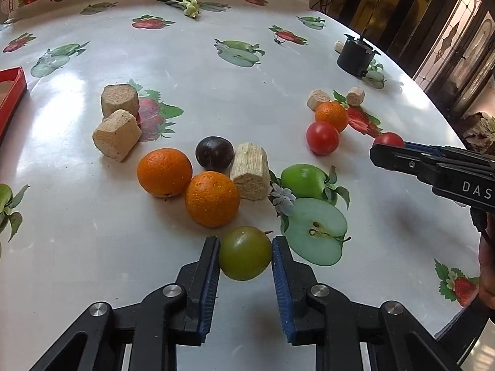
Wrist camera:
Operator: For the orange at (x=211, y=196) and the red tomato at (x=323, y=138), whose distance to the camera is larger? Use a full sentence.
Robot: Between the orange at (x=211, y=196) and the red tomato at (x=323, y=138), the greater distance from the camera belongs to the red tomato.
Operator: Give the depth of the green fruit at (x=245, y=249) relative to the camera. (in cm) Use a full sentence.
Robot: The range from the camera to the green fruit at (x=245, y=249) is 11.2 cm.
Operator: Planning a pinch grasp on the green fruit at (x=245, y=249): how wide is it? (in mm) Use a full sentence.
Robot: The real-world width of the green fruit at (x=245, y=249) is close to 25 mm.
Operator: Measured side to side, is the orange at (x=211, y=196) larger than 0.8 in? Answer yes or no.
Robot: Yes
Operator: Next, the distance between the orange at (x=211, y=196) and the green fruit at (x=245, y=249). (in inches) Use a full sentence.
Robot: The distance from the orange at (x=211, y=196) to the green fruit at (x=245, y=249) is 1.7 in.
